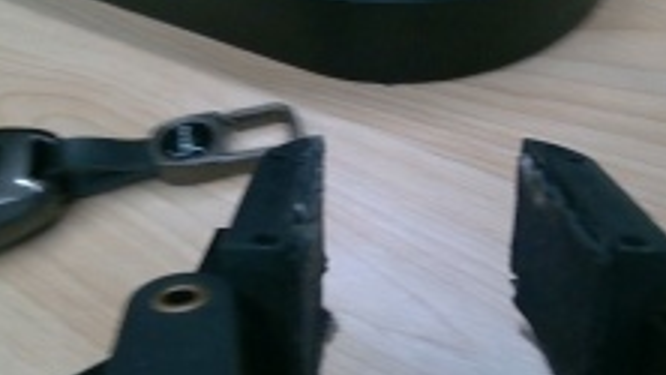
delta depth pixel (x=103, y=100) vs pixel (x=211, y=337)?
=> Pixel (x=103, y=100) is 14.9 centimeters farther back.
How far apart are pixel (x=298, y=31) and pixel (x=211, y=337) in real space, point to point?
=> My estimate is 14.9 centimeters.
Distance from camera: which is greater, pixel (x=343, y=271) or pixel (x=265, y=37)?
=> The more distant is pixel (x=265, y=37).
What's the distance from my viewpoint to pixel (x=538, y=73)?
=> I'd estimate 19.8 centimeters.
Estimate how far from the lens pixel (x=487, y=310) is.
=> It's roughly 14.9 centimeters from the lens.
